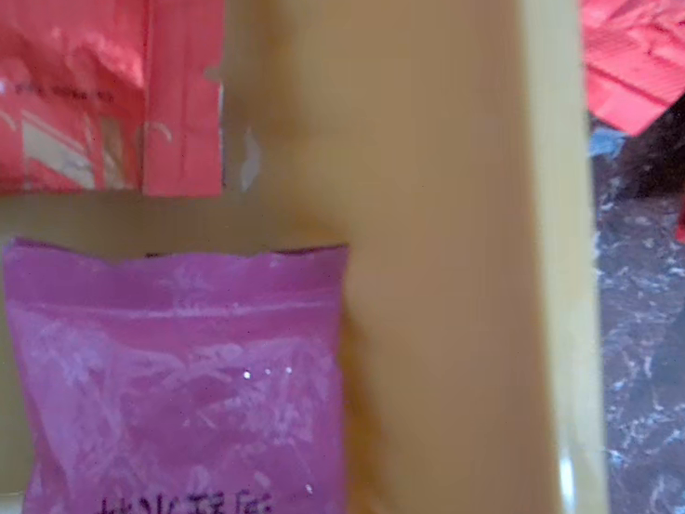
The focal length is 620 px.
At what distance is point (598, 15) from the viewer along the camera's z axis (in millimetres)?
129

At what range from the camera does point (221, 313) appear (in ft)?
0.297

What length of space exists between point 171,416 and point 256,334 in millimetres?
17

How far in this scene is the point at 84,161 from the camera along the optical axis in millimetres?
83

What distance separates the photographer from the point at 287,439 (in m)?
0.093

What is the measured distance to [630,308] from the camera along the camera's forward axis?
0.160 metres

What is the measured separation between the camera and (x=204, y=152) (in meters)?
0.092

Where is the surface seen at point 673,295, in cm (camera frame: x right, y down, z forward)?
(6.6, 0.8, 16.3)

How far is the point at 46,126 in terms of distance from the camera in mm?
79

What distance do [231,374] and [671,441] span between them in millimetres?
120

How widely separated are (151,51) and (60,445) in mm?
55

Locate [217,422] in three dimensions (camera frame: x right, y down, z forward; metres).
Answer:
(-0.018, 0.022, 0.089)

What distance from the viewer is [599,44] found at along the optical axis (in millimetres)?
132

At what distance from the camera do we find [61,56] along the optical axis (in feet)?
0.259

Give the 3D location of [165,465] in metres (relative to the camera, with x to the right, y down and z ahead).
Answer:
(-0.025, 0.028, 0.086)
